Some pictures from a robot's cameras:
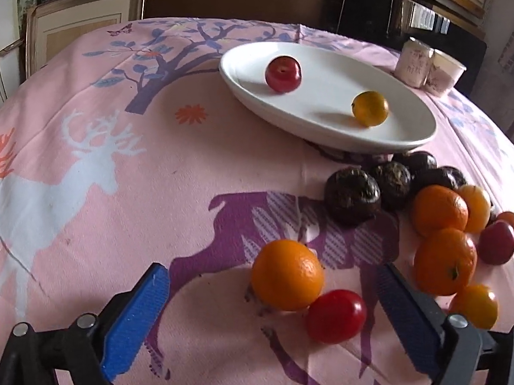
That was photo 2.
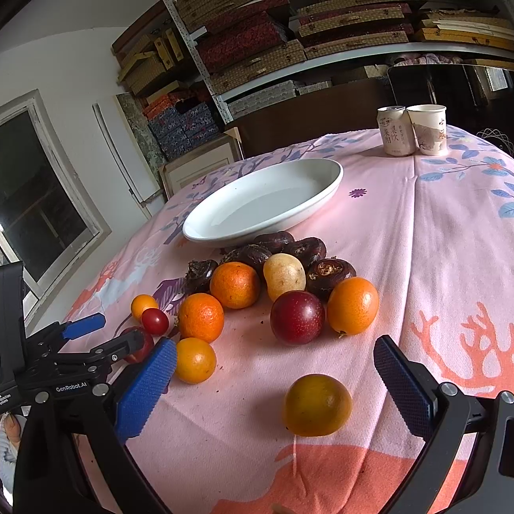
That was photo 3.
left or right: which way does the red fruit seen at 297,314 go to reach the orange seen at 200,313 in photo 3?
Left.

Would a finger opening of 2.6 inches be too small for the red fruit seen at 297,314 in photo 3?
No.

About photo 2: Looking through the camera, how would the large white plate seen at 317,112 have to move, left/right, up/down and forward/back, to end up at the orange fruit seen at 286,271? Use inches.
Left by 1.6 inches, then down by 4.7 inches, then back by 5.8 inches.

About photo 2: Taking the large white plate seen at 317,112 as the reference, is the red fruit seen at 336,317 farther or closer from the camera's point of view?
Closer.

